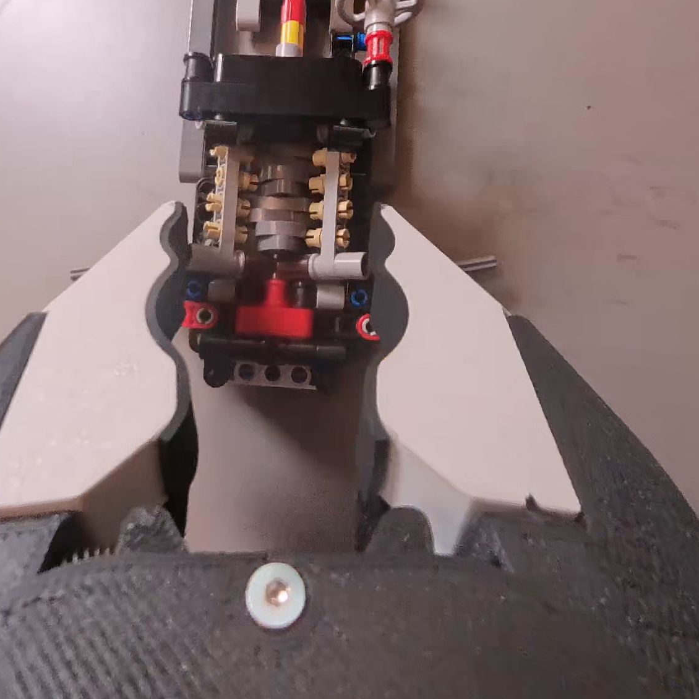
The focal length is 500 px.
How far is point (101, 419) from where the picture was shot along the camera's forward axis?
7.1 centimetres

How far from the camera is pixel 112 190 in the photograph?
16.4cm

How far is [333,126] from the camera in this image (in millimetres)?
122

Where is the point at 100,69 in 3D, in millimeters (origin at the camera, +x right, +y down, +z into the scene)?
(-93, -105, 159)

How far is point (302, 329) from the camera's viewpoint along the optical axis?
5.47 inches

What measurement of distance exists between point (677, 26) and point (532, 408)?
170mm

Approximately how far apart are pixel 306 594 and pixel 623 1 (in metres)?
0.21

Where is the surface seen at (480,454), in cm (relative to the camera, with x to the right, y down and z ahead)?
(1.7, 1.3, 7.6)

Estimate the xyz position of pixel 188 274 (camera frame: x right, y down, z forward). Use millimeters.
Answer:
(-45, -22, 132)

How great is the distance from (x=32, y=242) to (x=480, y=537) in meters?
0.17

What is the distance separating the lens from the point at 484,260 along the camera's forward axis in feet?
0.56

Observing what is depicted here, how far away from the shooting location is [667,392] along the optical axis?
7.08 inches

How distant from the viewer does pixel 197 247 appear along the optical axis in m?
0.13

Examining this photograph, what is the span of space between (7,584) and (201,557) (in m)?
0.02

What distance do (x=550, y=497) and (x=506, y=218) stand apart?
0.12 metres

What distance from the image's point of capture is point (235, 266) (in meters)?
0.13

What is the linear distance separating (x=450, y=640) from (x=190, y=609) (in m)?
0.03

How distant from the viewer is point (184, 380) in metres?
0.08
